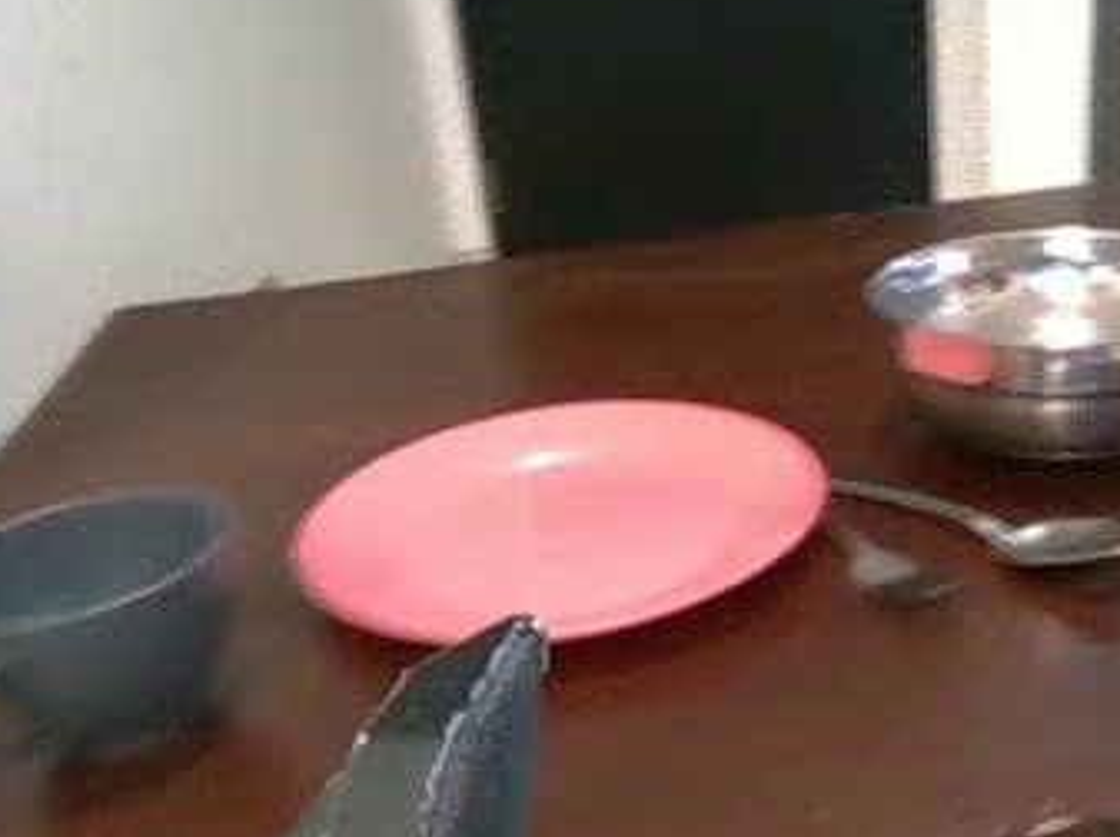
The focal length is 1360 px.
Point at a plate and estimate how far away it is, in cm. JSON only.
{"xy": [566, 516], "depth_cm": 57.2}
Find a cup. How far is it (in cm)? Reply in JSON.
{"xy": [84, 619], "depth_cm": 40.4}
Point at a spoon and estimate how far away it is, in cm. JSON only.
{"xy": [992, 529], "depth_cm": 52.5}
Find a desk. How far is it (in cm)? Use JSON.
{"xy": [759, 778], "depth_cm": 41.6}
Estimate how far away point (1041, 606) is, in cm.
48.2
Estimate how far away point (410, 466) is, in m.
0.61
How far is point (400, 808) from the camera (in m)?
0.08
